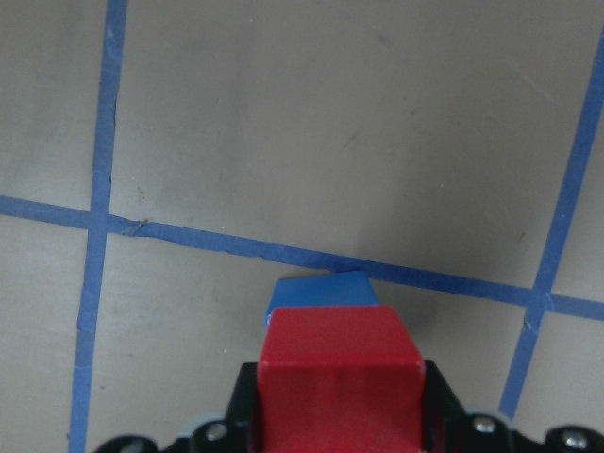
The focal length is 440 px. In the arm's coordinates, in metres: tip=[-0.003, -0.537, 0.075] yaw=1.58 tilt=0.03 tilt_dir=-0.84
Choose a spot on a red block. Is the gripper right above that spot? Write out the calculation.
Red block: at (340, 378)
Spot straight below the gripper: (337, 387)
Offset right in the picture ≈ -0.001 m
Offset up in the picture ≈ 0.019 m
Picture right, in the arm's axes = (cos(yaw), sin(yaw)) = (cos(1.58), sin(1.58)) = (-0.009, 1.000)
Picture up, in the arm's axes = (-sin(yaw), cos(yaw)) = (-1.000, -0.009)
Move = offset right × picture right + offset up × picture up = -0.001 × (-0.009, 1.000) + 0.019 × (-1.000, -0.009) = (-0.019, -0.001) m
Target = tip + move = (-0.003, -0.537) + (-0.019, -0.001) = (-0.022, -0.538) m
Distance to move = √((-0.019)² + (-0.001)²) = 0.019 m
Lined up (within 0.02 m)? 0.019 < 0.02, so yes
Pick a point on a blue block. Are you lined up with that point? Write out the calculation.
Blue block: at (320, 292)
Spot straight below the gripper: (337, 387)
Offset right in the picture ≈ -0.006 m
Offset up in the picture ≈ 0.022 m
Picture right, in the arm's axes = (cos(yaw), sin(yaw)) = (cos(1.58), sin(1.58)) = (-0.009, 1.000)
Picture up, in the arm's axes = (-sin(yaw), cos(yaw)) = (-1.000, -0.009)
Move = offset right × picture right + offset up × picture up = -0.006 × (-0.009, 1.000) + 0.022 × (-1.000, -0.009) = (-0.022, -0.006) m
Target = tip + move = (-0.003, -0.537) + (-0.022, -0.006) = (-0.025, -0.543) m
Distance to move = √((-0.022)² + (-0.006)²) = 0.023 m
Lined up (within 0.02 m)? 0.023 ≥ 0.02, so no
